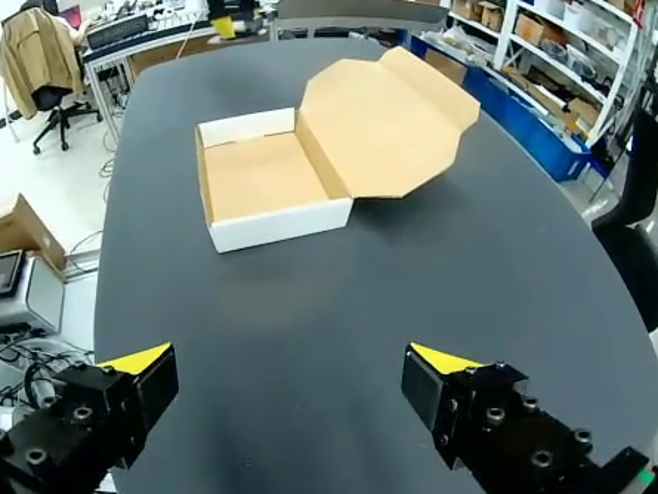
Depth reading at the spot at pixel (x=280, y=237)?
About 31.7 cm.
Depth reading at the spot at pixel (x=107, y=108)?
About 115.2 cm.
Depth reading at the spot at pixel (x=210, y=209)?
About 31.8 cm.
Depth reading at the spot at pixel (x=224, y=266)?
About 29.4 cm.
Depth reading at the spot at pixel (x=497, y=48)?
About 212.7 cm.
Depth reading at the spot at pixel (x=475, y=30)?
About 251.6 cm.
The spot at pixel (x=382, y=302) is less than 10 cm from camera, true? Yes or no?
No.
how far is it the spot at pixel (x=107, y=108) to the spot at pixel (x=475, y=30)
About 349.1 cm.
